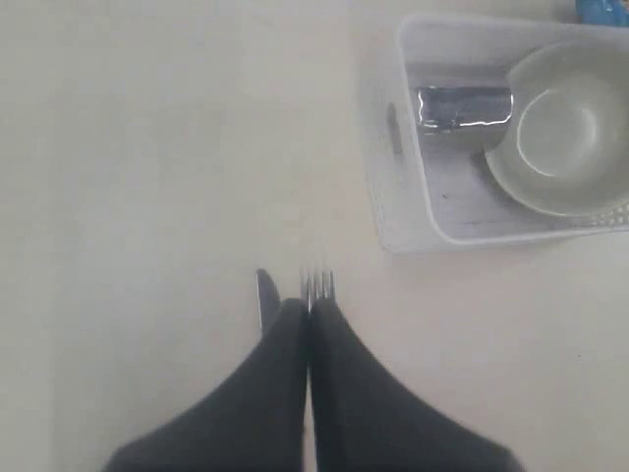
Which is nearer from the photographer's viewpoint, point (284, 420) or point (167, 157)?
point (284, 420)

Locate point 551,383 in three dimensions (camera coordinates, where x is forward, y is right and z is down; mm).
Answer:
(374, 182, 130)

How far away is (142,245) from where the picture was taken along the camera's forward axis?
312 millimetres

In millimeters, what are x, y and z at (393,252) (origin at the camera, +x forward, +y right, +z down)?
(364, 60, 28)

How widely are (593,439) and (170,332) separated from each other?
0.33m

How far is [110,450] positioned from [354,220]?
0.696ft

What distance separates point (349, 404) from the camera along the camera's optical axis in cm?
6.8

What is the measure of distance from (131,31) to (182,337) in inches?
8.58

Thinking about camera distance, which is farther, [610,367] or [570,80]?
[570,80]

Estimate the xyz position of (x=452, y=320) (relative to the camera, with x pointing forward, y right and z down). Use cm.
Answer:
(36.4, 10.4, 7.9)

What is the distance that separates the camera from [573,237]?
16.50 inches

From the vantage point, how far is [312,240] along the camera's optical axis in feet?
1.14

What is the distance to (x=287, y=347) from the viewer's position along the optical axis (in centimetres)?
8.8

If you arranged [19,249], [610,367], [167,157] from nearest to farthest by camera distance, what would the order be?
[19,249] < [167,157] < [610,367]

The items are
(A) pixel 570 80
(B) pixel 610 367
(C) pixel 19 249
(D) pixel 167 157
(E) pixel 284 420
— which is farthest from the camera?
(A) pixel 570 80

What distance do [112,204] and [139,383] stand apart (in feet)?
0.37

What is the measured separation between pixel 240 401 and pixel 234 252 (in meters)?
0.26

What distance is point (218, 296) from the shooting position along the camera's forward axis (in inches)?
12.50

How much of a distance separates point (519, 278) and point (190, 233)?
260mm

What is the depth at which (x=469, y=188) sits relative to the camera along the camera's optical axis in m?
0.40

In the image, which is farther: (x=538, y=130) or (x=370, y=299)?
(x=538, y=130)

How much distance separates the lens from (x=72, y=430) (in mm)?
276

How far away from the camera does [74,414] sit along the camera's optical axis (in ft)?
0.91
